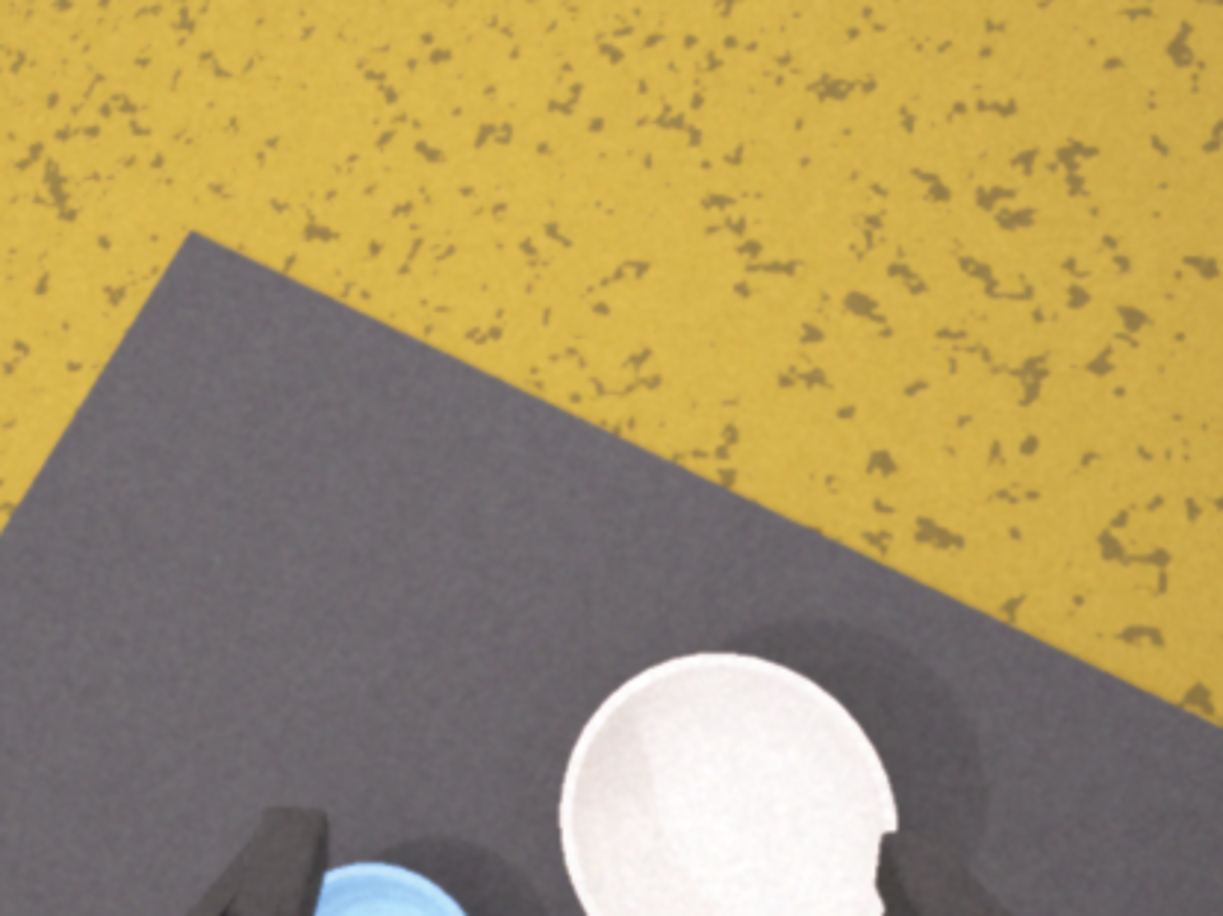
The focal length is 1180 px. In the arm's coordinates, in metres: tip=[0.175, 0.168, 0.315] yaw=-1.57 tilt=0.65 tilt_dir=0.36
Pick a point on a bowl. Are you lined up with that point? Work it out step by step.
Bowl: at (726, 829)
Where the gripper would land if lowered straight down: (753, 820)
Gap right in the picture ≈ -0.008 m
Gap up in the picture ≈ -0.003 m
Picture right, in the arm's axes = (cos(yaw), sin(yaw)) = (cos(-1.57), sin(-1.57)) = (0.001, -1.000)
Picture up, in the arm's axes = (-sin(yaw), cos(yaw)) = (1.000, 0.001)
Move = gap right × picture right + gap up × picture up = -0.008 × (0.001, -1.000) + (-0.003) × (1.000, 0.001) = (-0.003, 0.008) m
Target = tip + move = (0.175, 0.168) + (-0.003, 0.008) = (0.172, 0.176) m
Length of the move = √((-0.003)² + 0.008²) = 0.009 m
Lined up (within 0.02 m)? 0.009 < 0.02, so yes
